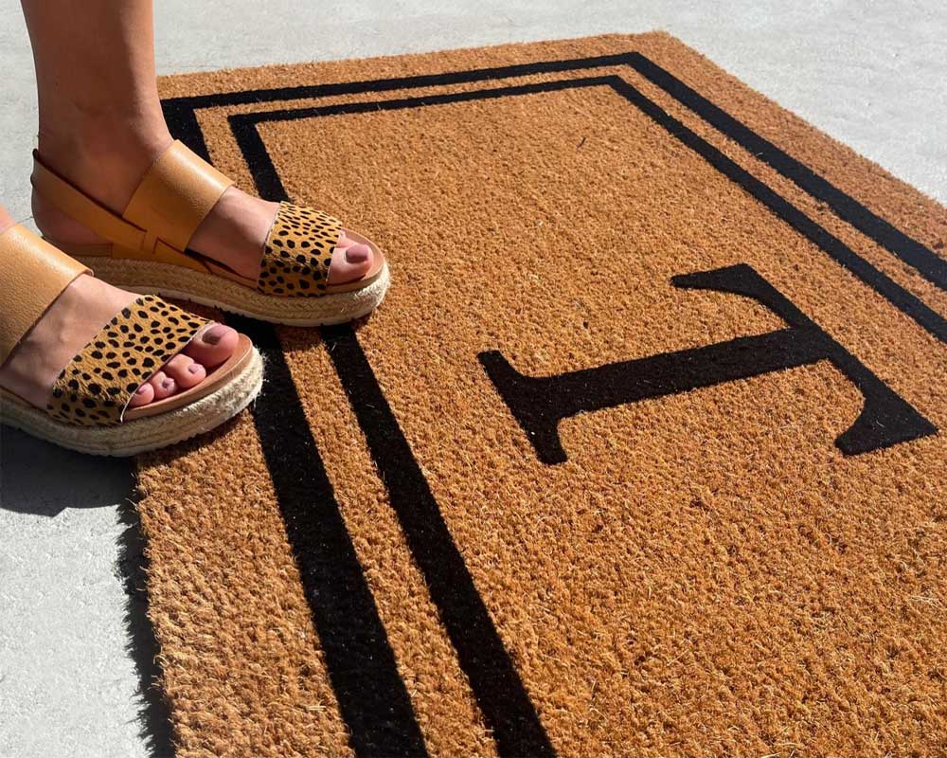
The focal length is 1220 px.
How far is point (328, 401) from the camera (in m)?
0.781
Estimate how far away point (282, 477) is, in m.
0.732
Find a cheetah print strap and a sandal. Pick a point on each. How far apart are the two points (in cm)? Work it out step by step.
Cheetah print strap: pixel (120, 361), depth ≈ 72.0 cm
Sandal: pixel (200, 275), depth ≈ 81.9 cm
Gap across the image ≈ 6.4 cm
Depth gap = 81.9 − 72.0 = 9.9 cm
Distance = √(gap across the image² + depth gap²) = √(6.4² + 9.9²) = 11.8 cm
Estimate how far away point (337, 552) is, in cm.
69.8
